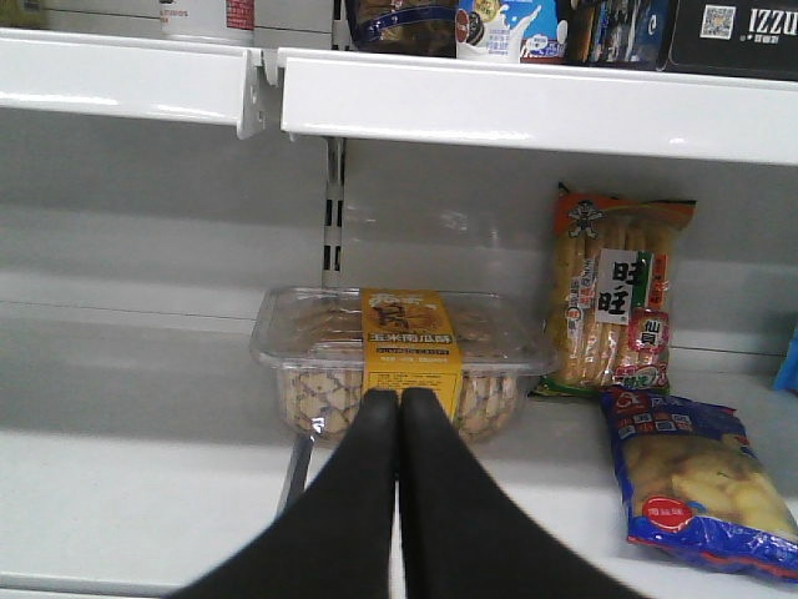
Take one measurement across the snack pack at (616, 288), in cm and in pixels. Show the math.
Real size ≈ 17.9 cm
Edge pixels: (607, 386), (625, 200)
Size in the image = √((625 − 607)² + (386 − 200)²) = 187 px
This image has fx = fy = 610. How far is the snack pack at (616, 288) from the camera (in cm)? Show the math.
Distance = focal length × real size / size in the image = 610 × 17.9 / 187 = 58.4 cm
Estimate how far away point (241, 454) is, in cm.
48.3
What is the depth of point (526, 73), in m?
0.235
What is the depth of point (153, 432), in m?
0.502
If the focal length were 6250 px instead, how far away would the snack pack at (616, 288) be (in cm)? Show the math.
Distance = focal length × real size / size in the image = 6250 × 17.9 / 187 = 598.3 cm
